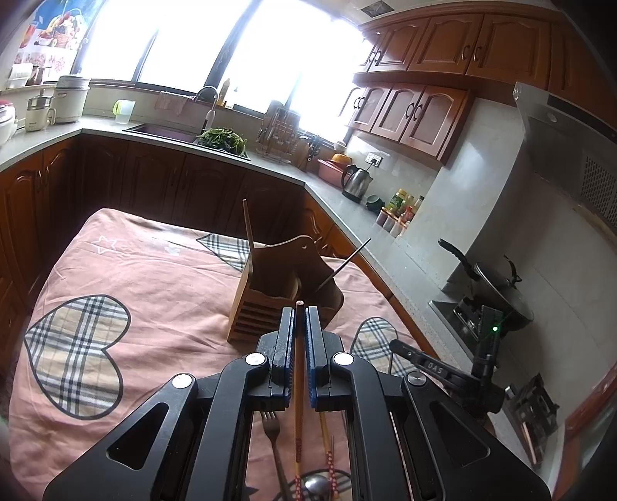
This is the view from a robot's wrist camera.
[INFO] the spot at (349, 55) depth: 147.6 cm
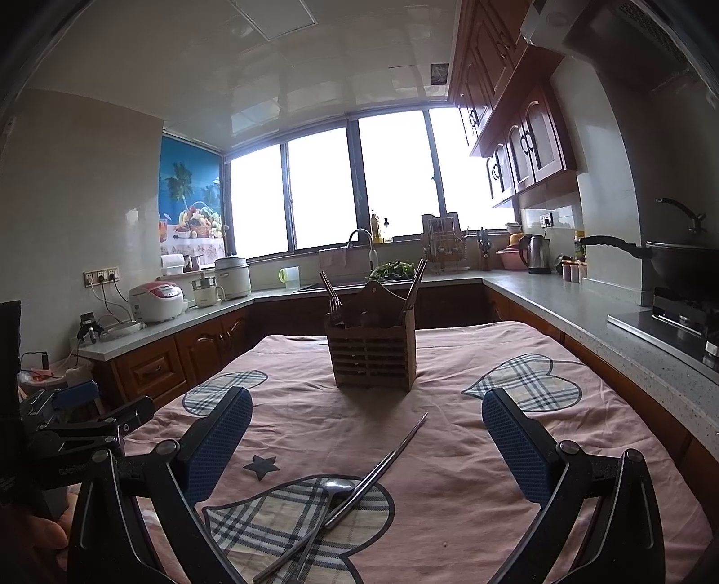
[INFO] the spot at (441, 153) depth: 202.2 cm
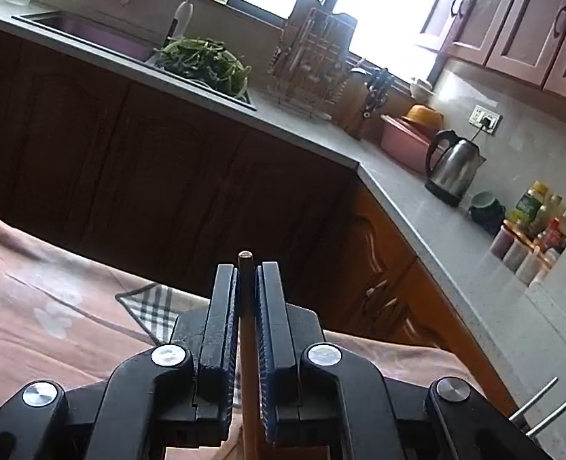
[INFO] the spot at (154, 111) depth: 109.4 cm
